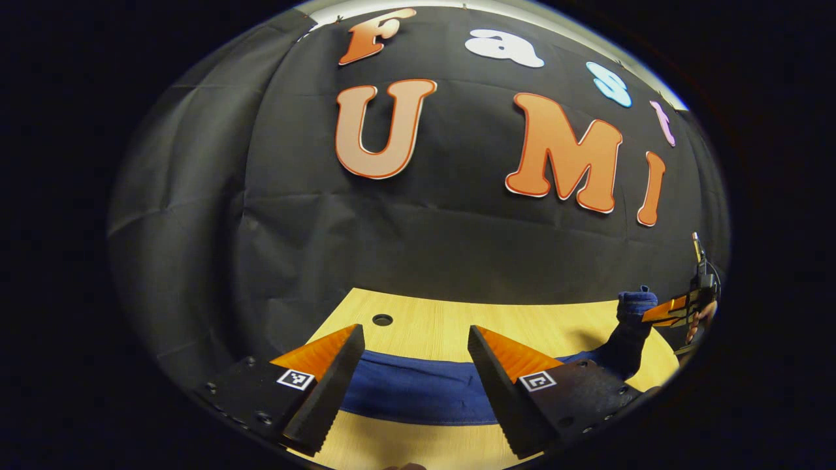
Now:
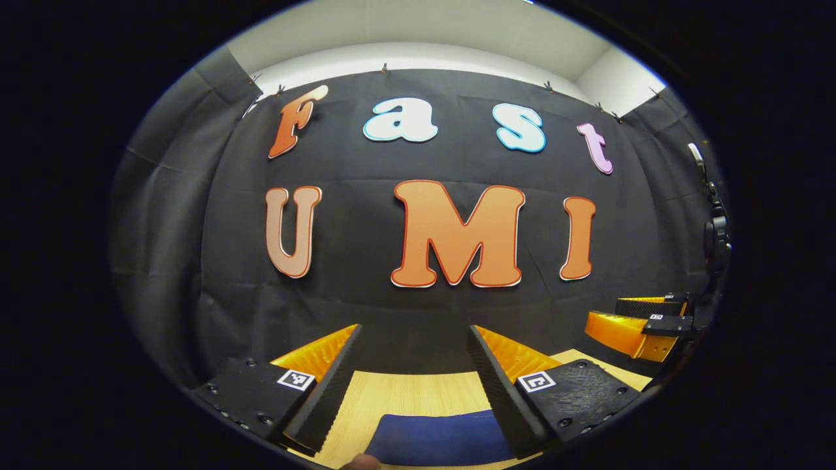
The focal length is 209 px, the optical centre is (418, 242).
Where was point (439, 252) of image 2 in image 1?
[555, 163]
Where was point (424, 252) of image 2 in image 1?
[541, 160]
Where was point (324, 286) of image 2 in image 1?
[418, 189]
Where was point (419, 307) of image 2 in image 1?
[526, 221]
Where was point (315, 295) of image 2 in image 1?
[404, 200]
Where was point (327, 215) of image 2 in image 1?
[434, 111]
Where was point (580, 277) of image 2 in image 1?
[649, 224]
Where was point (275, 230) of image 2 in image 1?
[353, 128]
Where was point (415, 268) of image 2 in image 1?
[531, 175]
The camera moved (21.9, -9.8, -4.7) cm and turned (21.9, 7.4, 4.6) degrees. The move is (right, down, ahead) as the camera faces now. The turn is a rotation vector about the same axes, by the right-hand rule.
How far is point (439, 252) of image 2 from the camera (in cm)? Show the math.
Match in image 1: (555, 163)
Lens distortion: too large to triangulate
Depth ≈ 56.1 cm
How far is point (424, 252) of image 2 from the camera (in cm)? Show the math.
Match in image 1: (541, 160)
Lens distortion: too large to triangulate
Depth ≈ 56.3 cm
